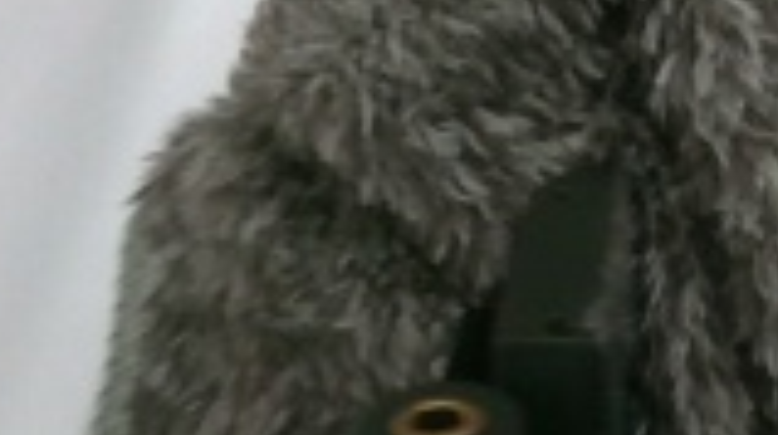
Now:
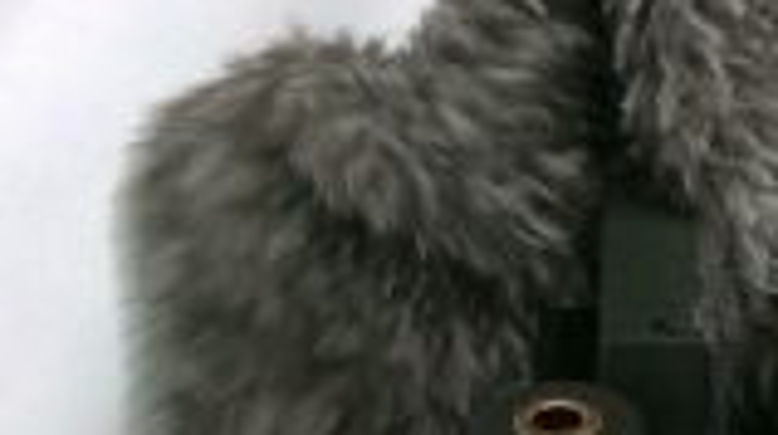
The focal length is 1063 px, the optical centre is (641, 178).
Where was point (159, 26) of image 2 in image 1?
out of view
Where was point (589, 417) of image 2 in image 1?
on the gripper
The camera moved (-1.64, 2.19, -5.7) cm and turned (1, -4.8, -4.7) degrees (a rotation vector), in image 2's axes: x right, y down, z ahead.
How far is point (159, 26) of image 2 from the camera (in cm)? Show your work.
Match in image 1: out of view, so can't triangulate
Depth ≈ 24.1 cm
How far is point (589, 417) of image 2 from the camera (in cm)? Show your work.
Match in image 1: it moves with the camera, so can't triangulate
Depth ≈ 6.9 cm
